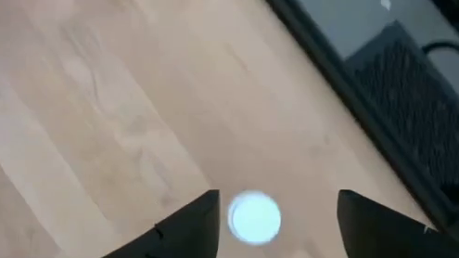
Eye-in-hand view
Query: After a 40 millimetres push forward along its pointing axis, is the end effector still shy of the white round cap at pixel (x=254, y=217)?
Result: yes
